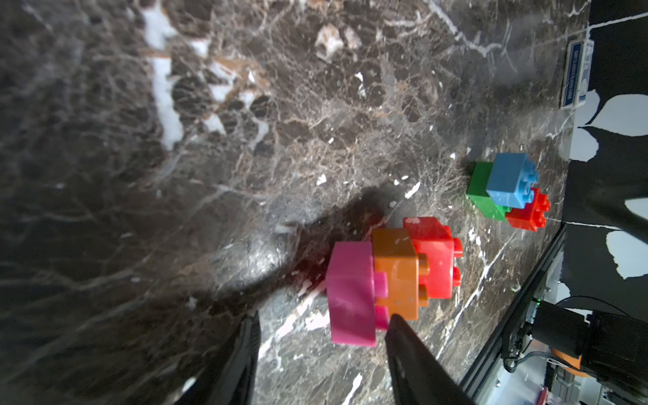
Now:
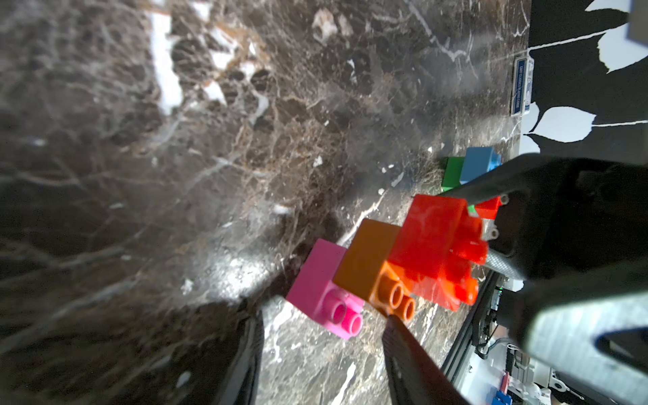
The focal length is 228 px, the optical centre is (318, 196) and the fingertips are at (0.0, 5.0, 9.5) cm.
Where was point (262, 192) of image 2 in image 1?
[263, 213]
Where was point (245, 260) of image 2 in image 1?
[246, 278]
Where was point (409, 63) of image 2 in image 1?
[429, 66]
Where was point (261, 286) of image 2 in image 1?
[262, 301]
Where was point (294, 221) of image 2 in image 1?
[296, 239]
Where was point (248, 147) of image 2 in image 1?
[248, 172]
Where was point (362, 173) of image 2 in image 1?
[371, 188]
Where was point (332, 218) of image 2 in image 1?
[337, 234]
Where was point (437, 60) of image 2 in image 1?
[464, 58]
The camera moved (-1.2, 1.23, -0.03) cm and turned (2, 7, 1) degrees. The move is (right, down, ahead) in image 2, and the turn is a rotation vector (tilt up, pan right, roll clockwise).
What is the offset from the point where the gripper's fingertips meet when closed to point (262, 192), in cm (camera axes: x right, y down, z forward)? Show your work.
Same point in image 1: (263, 213)
Lens distortion: small
With the camera's turn undone = (263, 213) rotated by (-2, -7, -1) degrees = (233, 223)
Disparity in y = 223 − 192 = 31 px
Pixels from centre = 223 − 196 = 27 px
Depth = (focal length × move down − pixels from centre × move ahead) / disparity = (228 × 1.23 − 27 × (-0.03)) / 31 = (280.44 − (-0.81)) / 31 = 281.25 / 31 = 9.1 cm
Right of the camera = (x − centre x) × depth / focal length = (262 − 318) × 9.1 / 228 = -2.2 cm
Down from the camera = (y − centre y) × depth / focal length = (192 − 196) × 9.1 / 228 = -0.2 cm
From the fingertips = (right, down, depth) − fingertips = (-2.2, -0.2, 9.1) − (0.0, 5.0, 9.5) = (-2.2, -5.2, -0.4) cm
Between the fingers? no
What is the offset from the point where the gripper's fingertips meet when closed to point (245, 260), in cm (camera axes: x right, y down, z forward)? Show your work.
Same point in image 1: (246, 278)
Lens distortion: small
With the camera's turn undone = (246, 278) rotated by (-2, -7, -1) degrees = (214, 293)
Disparity in y = 293 − 260 = 33 px
Pixels from centre = 293 − 196 = 97 px
Depth = (focal length × move down − pixels from centre × move ahead) / disparity = (228 × 1.23 − 97 × (-0.03)) / 33 = (280.44 − (-2.91)) / 33 = 283.35 / 33 = 8.6 cm
Right of the camera = (x − centre x) × depth / focal length = (245 − 318) × 8.6 / 228 = -2.8 cm
Down from the camera = (y − centre y) × depth / focal length = (260 − 196) × 8.6 / 228 = 2.4 cm
From the fingertips = (right, down, depth) − fingertips = (-2.8, 2.4, 8.6) − (0.0, 5.0, 9.5) = (-2.8, -2.6, -0.9) cm
Between the fingers? no
